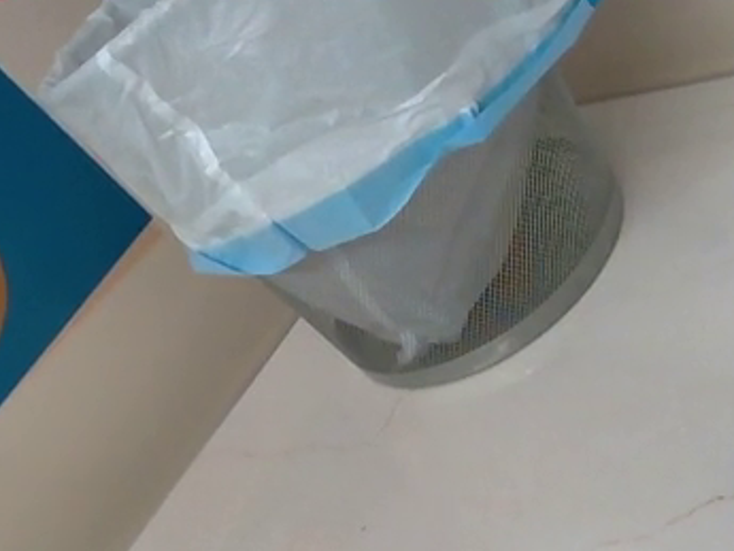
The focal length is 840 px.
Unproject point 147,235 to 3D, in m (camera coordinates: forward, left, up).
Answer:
(0.711, 0.188, 0.035)

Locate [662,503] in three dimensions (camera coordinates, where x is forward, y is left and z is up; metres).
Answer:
(0.374, -0.130, -0.101)

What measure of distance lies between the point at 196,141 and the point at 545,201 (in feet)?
0.72

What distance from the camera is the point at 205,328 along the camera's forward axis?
29.26 inches

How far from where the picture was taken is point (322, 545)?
1.595 feet

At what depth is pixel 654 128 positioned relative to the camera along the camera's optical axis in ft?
1.93

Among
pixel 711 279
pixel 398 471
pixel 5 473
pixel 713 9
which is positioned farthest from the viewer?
pixel 5 473

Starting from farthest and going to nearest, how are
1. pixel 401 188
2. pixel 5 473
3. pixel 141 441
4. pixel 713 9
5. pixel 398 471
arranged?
pixel 141 441
pixel 5 473
pixel 713 9
pixel 398 471
pixel 401 188

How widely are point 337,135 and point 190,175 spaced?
78mm

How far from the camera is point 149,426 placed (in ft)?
2.33

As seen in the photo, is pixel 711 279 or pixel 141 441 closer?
pixel 711 279

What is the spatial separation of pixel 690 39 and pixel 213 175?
1.211ft

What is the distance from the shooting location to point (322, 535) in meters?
0.49

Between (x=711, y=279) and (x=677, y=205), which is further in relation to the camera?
(x=677, y=205)

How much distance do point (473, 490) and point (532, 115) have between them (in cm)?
21.3

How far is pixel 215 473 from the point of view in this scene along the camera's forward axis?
62.0cm

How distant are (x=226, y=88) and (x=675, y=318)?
0.26 metres

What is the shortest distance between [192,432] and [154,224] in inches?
7.41

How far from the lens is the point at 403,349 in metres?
0.53

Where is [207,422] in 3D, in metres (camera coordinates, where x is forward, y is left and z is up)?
(0.690, 0.135, -0.124)

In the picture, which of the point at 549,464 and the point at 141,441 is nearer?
the point at 549,464

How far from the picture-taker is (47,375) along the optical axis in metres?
0.66

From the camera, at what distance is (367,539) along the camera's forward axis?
46.8cm
